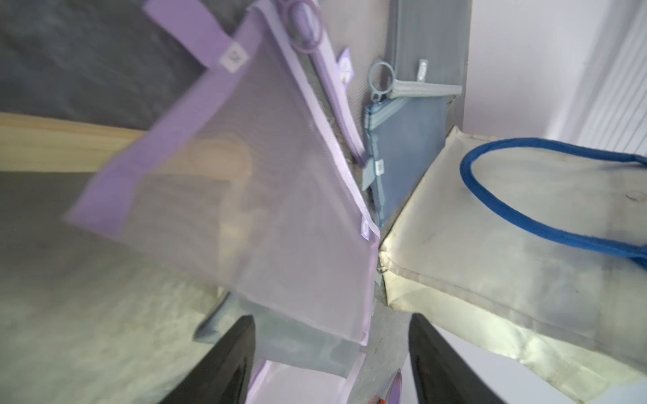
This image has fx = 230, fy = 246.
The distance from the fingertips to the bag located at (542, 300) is 244 mm.
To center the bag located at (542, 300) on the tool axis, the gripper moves 207 mm to the right and 92 mm down.
